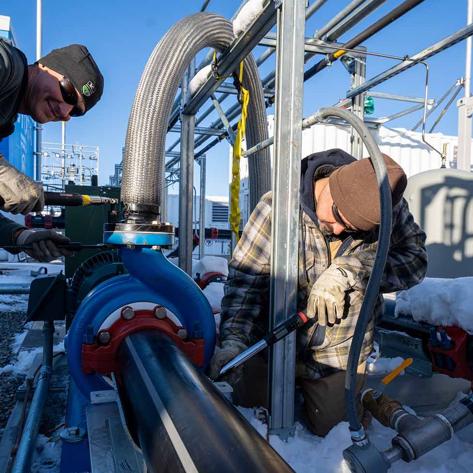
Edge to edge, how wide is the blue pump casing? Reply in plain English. The blue pump casing measures 0.43 metres across.
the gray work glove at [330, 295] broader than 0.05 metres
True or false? True
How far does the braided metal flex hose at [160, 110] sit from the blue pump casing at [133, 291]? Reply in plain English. The segment joining the blue pump casing at [133, 291] and the braided metal flex hose at [160, 110] has a length of 0.61 metres.
